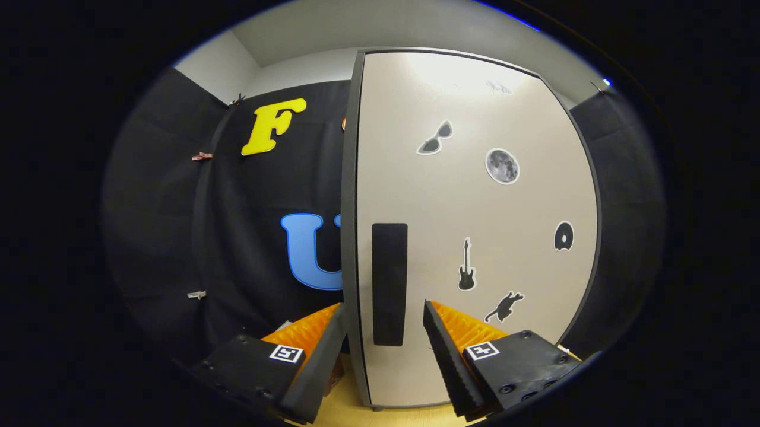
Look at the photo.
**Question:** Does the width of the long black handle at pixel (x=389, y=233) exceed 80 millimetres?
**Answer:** Nope.

